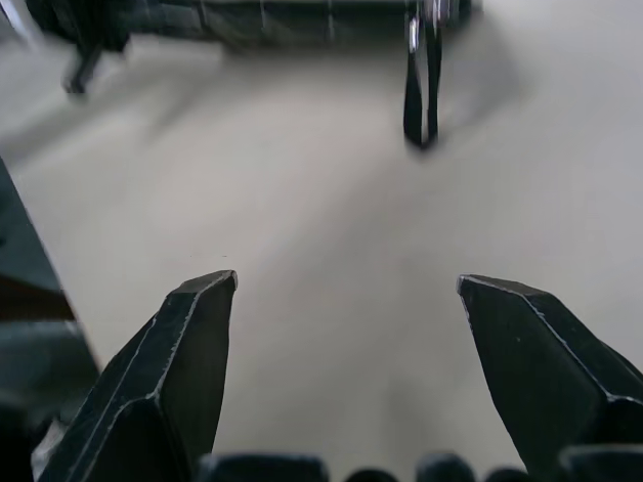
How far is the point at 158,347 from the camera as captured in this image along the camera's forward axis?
6.4 cm

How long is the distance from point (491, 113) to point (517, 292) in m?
0.170

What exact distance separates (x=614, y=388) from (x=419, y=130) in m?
0.174

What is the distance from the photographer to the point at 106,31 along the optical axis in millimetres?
267

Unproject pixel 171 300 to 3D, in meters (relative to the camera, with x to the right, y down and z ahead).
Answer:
(-0.028, 0.011, 0.074)

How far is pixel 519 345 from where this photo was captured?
7.5 cm

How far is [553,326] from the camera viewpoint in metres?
0.068

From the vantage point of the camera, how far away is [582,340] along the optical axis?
65 mm

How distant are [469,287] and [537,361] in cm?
2.9

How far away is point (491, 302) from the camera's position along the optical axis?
3.40 inches

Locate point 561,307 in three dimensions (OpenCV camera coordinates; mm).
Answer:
(43, 12, 72)

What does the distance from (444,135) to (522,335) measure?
163 millimetres

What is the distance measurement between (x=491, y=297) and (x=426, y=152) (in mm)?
142

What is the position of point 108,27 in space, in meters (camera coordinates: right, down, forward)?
(-0.143, -0.143, 0.266)

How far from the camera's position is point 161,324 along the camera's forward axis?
0.068 metres

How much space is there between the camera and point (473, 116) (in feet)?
0.721

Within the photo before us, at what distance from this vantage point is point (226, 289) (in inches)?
3.70
